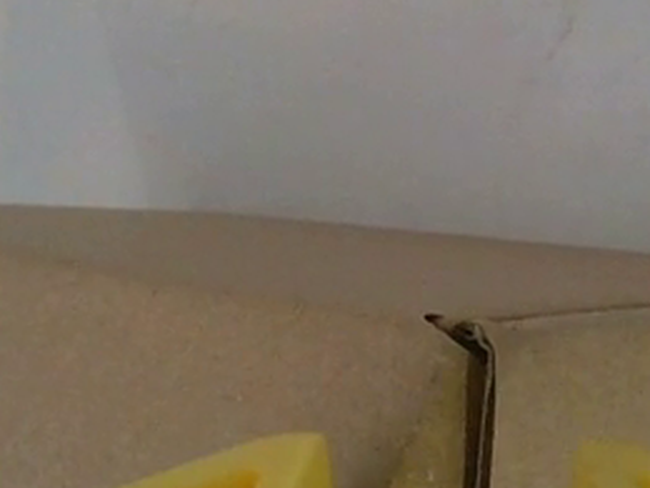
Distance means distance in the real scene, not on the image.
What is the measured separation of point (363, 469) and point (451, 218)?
8.36 inches

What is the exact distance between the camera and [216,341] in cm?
12.5

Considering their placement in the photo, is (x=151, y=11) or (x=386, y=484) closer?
(x=386, y=484)

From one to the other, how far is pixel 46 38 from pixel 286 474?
1.509 feet

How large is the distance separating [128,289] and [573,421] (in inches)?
2.54

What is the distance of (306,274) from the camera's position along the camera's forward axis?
0.151 metres

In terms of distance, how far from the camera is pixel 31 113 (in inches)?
20.34

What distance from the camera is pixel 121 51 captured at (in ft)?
1.488

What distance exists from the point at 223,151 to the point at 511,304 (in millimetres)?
288

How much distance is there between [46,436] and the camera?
0.148m

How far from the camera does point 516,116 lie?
289 millimetres

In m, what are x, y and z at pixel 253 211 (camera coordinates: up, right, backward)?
(0.013, -0.026, -0.383)

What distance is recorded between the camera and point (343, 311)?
0.111 m

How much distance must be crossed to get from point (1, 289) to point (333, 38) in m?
0.205

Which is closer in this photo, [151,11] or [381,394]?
[381,394]

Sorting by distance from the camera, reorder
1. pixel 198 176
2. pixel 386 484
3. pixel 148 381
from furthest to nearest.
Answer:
pixel 198 176 → pixel 148 381 → pixel 386 484

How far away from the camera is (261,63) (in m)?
0.378

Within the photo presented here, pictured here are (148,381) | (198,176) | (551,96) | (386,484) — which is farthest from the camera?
(198,176)

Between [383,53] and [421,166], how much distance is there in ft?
0.139

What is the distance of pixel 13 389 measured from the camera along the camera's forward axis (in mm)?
157

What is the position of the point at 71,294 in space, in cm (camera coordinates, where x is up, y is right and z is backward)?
(-0.7, -3.7, -15.1)

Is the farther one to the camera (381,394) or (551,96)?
(551,96)

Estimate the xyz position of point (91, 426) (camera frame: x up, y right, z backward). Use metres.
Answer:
(-0.024, -0.031, -0.140)
